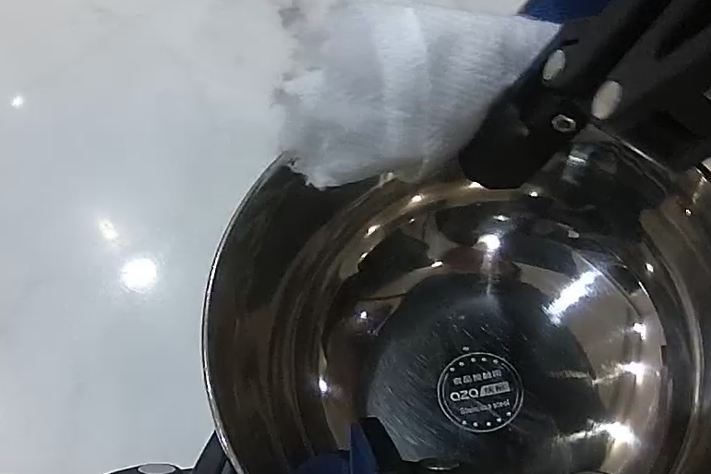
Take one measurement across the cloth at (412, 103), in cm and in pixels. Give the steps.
Actual size ≈ 3.9 cm
Opposite edges: (402, 177), (427, 4)
Apparent size = √((427 - 402)² + (177 - 4)²) = 175 px
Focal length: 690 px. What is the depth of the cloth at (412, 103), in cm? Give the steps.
Depth = focal length · actual size / apparent size = 690 · 3.9 / 175 = 15.4 cm
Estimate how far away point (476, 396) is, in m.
0.170
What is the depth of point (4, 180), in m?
0.255
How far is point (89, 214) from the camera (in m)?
0.243
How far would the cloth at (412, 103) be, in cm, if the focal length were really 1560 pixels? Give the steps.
Depth = focal length · actual size / apparent size = 1560 · 3.9 / 175 = 34.8 cm
